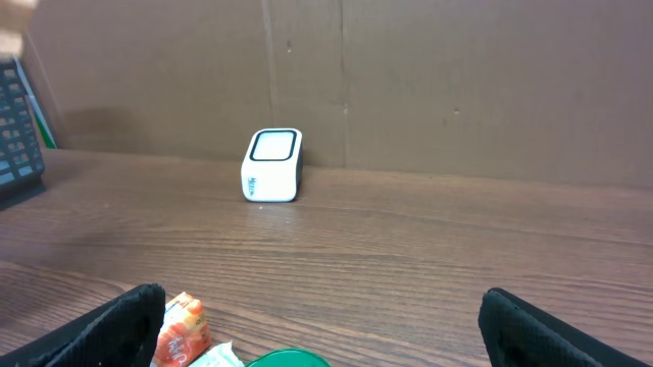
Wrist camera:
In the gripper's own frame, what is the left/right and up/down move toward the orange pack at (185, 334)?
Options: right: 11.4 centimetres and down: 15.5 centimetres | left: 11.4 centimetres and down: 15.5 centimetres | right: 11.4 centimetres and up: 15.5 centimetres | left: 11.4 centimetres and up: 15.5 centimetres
left: 11.4 centimetres and down: 15.5 centimetres
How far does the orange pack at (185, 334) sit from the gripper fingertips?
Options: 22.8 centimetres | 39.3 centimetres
22.8 centimetres
